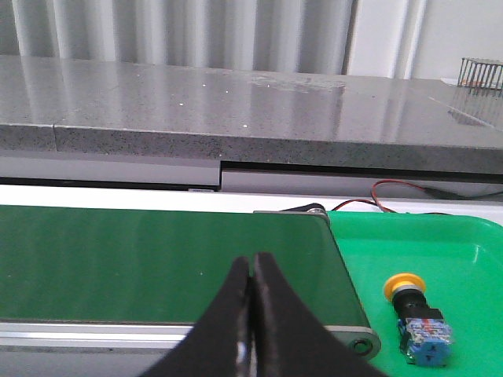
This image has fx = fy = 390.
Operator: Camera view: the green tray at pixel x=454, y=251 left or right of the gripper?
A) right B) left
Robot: A) right
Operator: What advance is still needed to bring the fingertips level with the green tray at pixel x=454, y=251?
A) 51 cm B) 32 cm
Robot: B) 32 cm
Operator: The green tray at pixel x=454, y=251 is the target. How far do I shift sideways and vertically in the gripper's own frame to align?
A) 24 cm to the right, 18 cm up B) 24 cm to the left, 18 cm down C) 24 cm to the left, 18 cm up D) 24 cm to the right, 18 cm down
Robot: D) 24 cm to the right, 18 cm down
